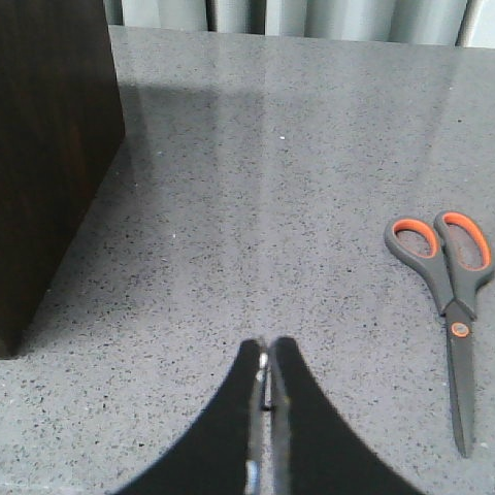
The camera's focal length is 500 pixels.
If this photo were flipped vertically, would the handle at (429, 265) appear on the right or left side of the gripper?
Answer:
right
If the gripper moved right, as seen from its wrist camera, would that carry it toward the handle?
Answer:
yes
If the scissors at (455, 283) slid sideways at a constant speed, which way, right or left, would get it out of the photo later?
Answer:
left
